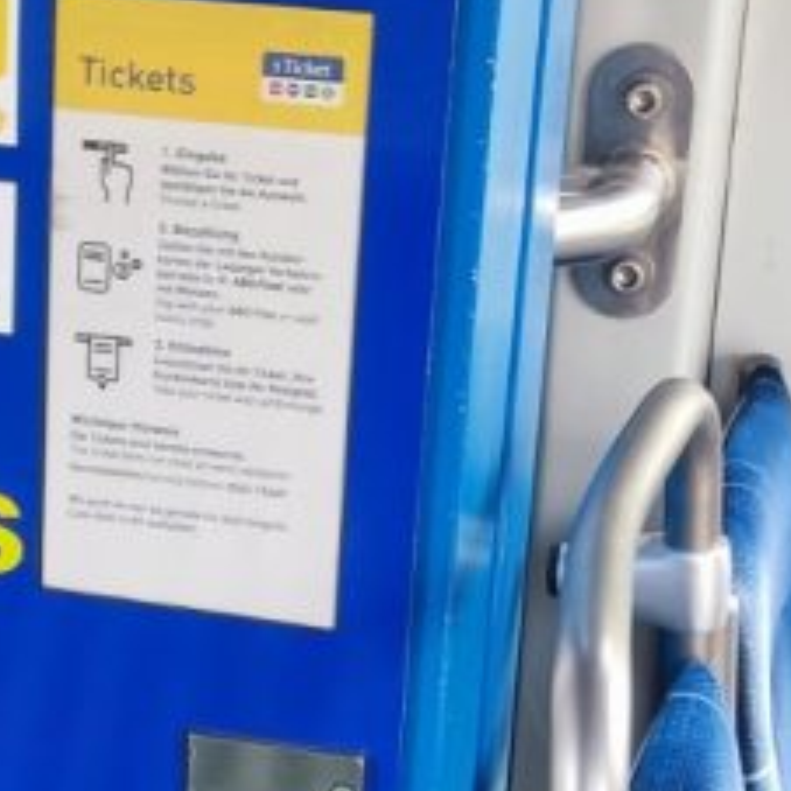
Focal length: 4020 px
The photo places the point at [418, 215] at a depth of 132 centimeters.
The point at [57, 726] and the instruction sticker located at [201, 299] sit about 18 centimeters from each other.
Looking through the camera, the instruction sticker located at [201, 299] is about 136 centimeters away.
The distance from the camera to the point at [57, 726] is 144 centimeters.
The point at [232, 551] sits 139 centimeters from the camera.
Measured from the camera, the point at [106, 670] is 142 centimeters away.
